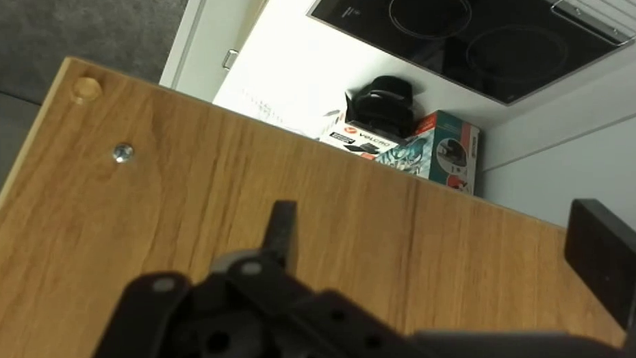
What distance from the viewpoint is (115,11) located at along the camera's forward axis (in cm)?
262.4

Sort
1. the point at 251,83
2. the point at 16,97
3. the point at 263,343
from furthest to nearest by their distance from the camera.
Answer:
1. the point at 16,97
2. the point at 251,83
3. the point at 263,343

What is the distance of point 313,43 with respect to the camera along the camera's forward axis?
1055 millimetres

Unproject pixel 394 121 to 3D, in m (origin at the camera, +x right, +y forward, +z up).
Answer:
(0.187, 1.215, 0.141)

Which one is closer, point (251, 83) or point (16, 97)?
point (251, 83)

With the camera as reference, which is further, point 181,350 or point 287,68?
point 287,68

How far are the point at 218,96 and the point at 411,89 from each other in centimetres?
56.6

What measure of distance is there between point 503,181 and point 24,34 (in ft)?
9.975

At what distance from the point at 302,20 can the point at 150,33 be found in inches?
80.47

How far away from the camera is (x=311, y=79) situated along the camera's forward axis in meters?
1.203

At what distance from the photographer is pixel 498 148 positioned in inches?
47.33

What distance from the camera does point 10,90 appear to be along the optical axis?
3873mm

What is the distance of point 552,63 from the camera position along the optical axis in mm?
949

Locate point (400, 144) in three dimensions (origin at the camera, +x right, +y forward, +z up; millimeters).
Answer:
(215, 1302, 92)

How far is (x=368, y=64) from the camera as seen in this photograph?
1.086 meters

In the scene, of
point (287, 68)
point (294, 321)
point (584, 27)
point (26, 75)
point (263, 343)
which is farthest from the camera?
point (26, 75)

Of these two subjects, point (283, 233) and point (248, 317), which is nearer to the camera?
point (248, 317)

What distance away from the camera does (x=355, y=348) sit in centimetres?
8.5

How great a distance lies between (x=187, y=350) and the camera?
0.370ft

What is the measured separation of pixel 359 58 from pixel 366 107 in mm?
160

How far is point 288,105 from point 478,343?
1289mm

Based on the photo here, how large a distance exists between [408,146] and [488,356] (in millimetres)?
1207

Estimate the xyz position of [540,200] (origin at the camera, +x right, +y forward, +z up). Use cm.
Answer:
(46.1, 103.0, -4.4)
